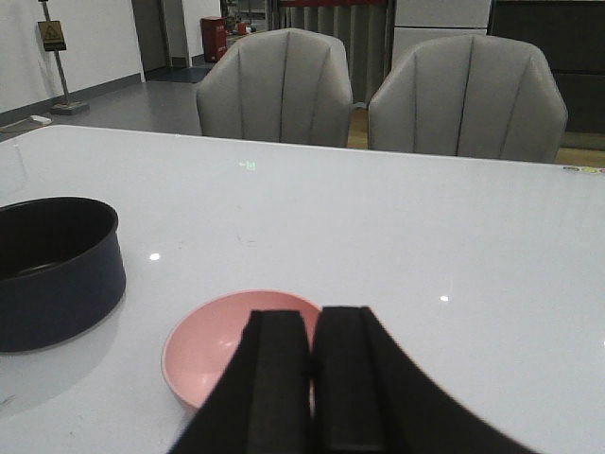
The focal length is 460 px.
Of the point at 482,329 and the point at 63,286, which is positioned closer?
the point at 63,286

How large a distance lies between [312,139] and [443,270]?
89.2cm

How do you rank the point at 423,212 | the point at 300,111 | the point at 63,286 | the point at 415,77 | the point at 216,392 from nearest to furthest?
the point at 216,392, the point at 63,286, the point at 423,212, the point at 415,77, the point at 300,111

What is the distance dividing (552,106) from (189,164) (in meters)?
0.835

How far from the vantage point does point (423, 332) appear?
455 millimetres

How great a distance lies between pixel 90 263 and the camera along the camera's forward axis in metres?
0.436

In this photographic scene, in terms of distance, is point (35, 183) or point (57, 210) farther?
point (35, 183)

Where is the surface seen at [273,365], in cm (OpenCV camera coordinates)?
(-0.5, 2.8, 8.9)

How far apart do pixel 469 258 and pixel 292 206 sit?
0.872 feet

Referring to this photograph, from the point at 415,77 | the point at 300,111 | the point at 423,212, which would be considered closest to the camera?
the point at 423,212

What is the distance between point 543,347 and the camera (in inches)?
17.15

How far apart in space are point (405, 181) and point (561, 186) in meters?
0.244

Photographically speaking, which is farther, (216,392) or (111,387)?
(111,387)

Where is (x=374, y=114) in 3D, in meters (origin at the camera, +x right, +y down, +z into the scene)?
(0.195, -0.263, 1.212)

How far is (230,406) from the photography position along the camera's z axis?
0.075 metres

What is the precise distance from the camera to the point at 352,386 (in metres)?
0.088

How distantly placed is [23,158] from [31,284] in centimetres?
61.5

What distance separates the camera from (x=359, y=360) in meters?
0.095

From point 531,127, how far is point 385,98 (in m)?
0.358

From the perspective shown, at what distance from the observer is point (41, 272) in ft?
1.329

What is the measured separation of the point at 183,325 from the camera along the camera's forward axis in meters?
0.387

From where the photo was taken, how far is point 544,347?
43.6 centimetres

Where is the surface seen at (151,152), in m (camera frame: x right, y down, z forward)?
(-0.297, -0.127, 0.937)
